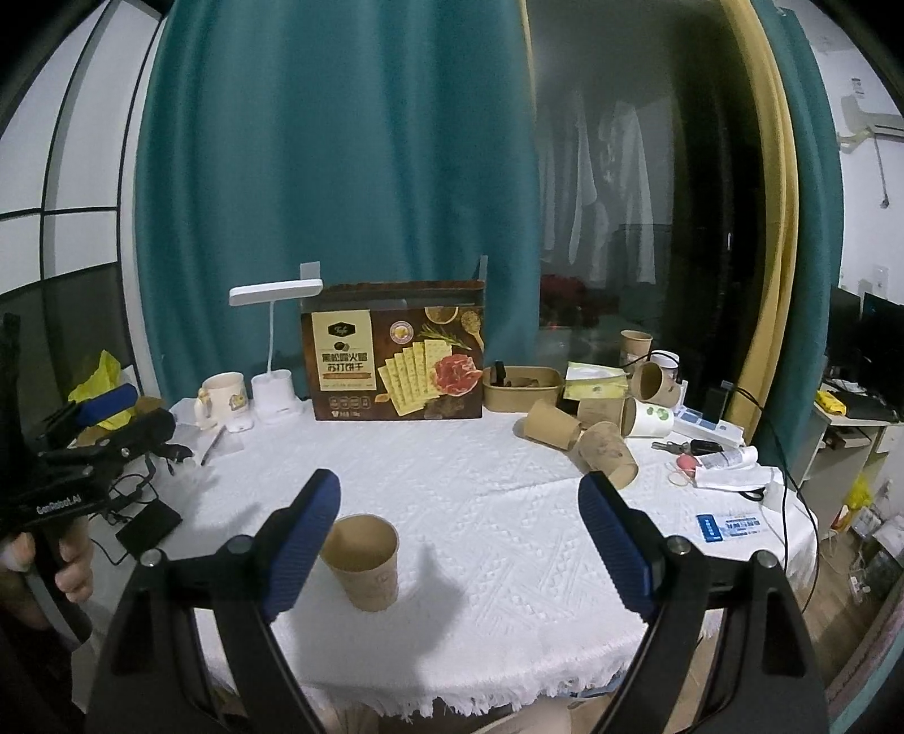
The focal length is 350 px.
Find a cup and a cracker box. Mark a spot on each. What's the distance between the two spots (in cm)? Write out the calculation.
Cup: pixel (359, 551), depth ≈ 30.9 cm
Cracker box: pixel (387, 350), depth ≈ 60.4 cm
Gap in the image plane ≈ 22.6 cm
Depth gap = 60.4 - 30.9 = 29.5 cm
Total distance = √(gap in the image plane² + depth gap²) = √(22.6² + 29.5²) = 37.2 cm
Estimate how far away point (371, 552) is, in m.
0.311
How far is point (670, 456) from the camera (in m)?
0.501
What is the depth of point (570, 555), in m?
0.346
